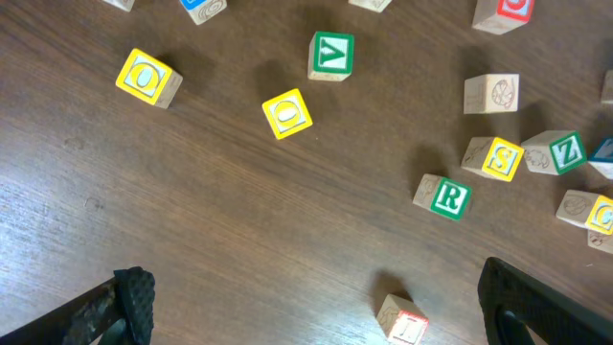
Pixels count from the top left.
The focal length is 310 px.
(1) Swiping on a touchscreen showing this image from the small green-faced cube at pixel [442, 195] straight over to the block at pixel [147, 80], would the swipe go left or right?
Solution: left
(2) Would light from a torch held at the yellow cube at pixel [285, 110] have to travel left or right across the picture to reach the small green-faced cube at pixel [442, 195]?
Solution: right
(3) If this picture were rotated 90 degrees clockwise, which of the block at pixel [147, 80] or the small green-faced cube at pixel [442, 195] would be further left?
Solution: the small green-faced cube
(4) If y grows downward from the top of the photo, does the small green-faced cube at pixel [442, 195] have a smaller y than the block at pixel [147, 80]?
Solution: no
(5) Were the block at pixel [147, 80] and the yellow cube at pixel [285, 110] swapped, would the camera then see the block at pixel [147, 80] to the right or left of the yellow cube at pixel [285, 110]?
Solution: right
